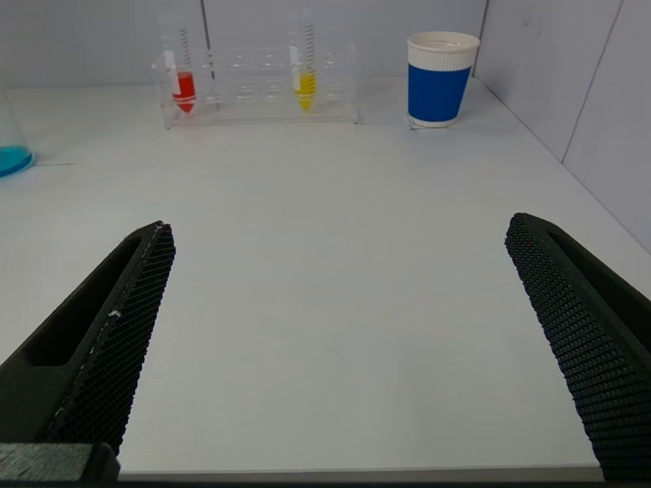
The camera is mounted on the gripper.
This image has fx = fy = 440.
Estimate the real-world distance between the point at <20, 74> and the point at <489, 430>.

79.1 cm.

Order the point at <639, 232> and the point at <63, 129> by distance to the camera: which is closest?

The point at <639, 232>.

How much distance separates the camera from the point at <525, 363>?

26.1 cm.

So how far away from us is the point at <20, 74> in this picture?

66.1 cm.

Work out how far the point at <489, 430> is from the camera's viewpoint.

22.7 cm.

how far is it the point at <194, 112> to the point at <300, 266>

31.5 cm.

